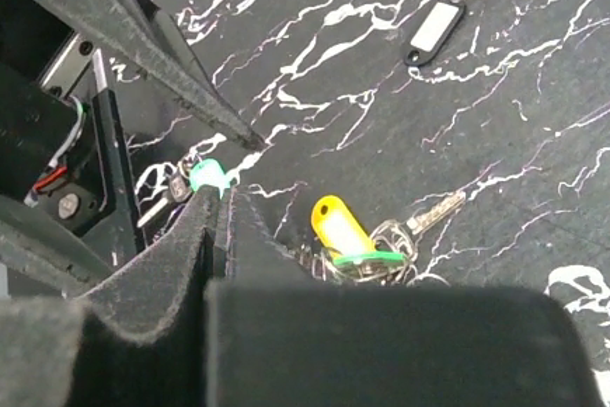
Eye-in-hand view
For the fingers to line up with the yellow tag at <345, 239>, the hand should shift 5.6cm right.
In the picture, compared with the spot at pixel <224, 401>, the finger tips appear higher.
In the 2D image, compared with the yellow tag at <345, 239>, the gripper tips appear higher.
